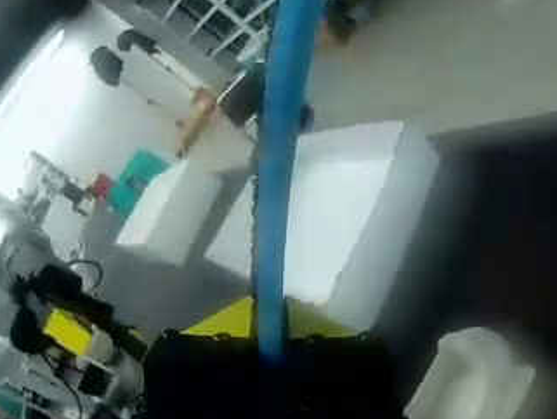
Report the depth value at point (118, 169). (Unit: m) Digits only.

4.14

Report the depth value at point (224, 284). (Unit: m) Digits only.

0.82

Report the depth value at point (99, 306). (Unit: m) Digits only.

0.38

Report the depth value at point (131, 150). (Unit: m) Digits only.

4.20

